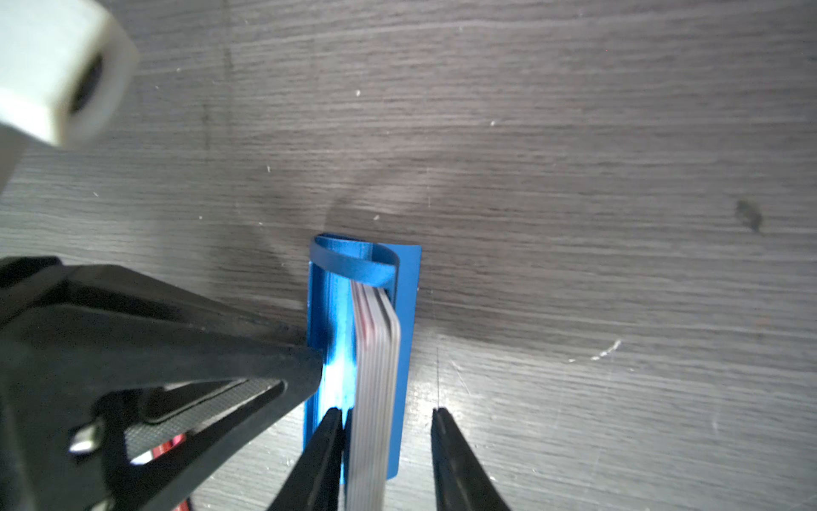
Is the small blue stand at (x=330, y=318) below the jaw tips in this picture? No.
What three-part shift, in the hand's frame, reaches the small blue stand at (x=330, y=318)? Left 2.8cm, up 1.6cm, forward 3.0cm.
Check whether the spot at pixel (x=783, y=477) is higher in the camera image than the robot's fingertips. No.
